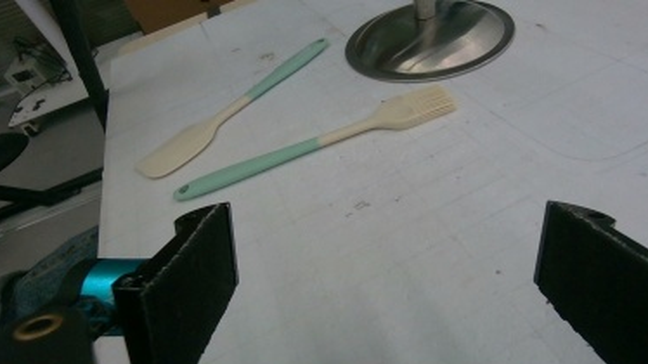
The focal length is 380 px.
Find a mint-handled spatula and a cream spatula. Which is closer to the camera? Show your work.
Mint-handled spatula: pixel (189, 143), depth ~ 30.4 cm
Cream spatula: pixel (423, 104), depth ~ 26.3 cm
Depths: 26.3 < 30.4
Closer to the camera: cream spatula
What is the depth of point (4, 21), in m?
2.026
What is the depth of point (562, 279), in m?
0.090
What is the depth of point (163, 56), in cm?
44.1
